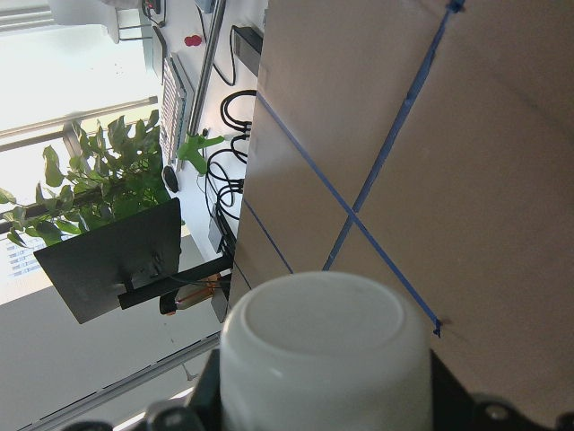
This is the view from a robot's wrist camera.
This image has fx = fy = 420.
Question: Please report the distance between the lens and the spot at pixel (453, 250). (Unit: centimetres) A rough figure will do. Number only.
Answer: 38

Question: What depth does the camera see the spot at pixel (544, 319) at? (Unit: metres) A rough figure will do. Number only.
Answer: 0.33

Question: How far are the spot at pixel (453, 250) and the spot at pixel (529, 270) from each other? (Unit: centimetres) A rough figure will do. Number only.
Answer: 7

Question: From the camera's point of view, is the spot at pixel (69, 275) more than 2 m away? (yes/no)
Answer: No.

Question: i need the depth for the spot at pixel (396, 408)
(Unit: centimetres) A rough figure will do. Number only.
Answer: 10

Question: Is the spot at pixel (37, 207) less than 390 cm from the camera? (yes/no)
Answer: Yes.

